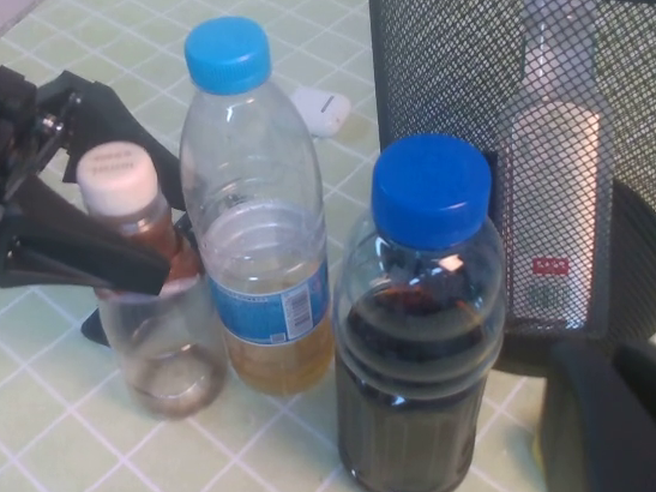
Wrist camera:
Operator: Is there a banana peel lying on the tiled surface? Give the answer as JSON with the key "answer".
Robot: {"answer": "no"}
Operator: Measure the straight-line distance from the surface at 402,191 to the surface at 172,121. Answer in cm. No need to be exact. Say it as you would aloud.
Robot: forty centimetres
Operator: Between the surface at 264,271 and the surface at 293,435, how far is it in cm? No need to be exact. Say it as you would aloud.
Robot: twelve centimetres
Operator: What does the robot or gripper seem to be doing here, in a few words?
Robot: Grasping a white-capped bottle
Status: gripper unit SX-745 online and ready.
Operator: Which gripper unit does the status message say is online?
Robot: The status message says unit SX-745 is online.
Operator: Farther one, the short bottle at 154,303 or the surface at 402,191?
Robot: the short bottle at 154,303
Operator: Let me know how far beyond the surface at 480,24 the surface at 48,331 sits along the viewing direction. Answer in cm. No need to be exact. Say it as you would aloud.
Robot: twenty centimetres
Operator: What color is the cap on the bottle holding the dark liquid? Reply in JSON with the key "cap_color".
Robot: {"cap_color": "blue"}
